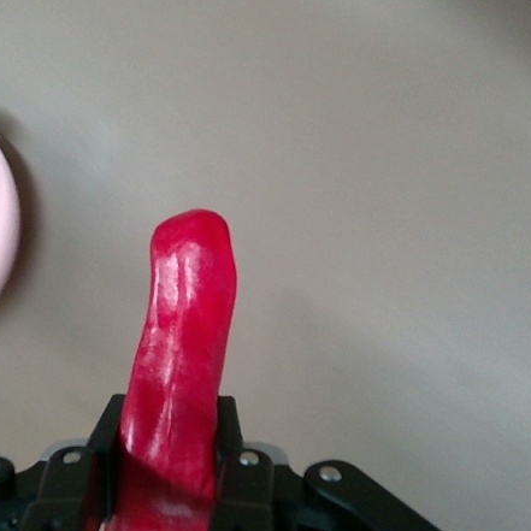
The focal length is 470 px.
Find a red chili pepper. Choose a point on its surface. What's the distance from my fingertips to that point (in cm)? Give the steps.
Where the fingertips would meet: pixel (171, 440), depth ≈ 16.4 cm
Red chili pepper: pixel (180, 343), depth ≈ 13.1 cm
Ahead = object depth − fingertip depth = 13.1 − 16.4 = -3.3 cm
Right of the fingertips ≈ 0.4 cm
Down from the fingertips ≈ -4.0 cm
Total distance = √(ahead² + right² + down²) = √((-3.3)² + 0.4² + (-4.0)²) = 5.2 cm
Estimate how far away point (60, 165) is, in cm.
37.1
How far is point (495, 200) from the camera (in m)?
0.329
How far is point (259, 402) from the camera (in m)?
0.349
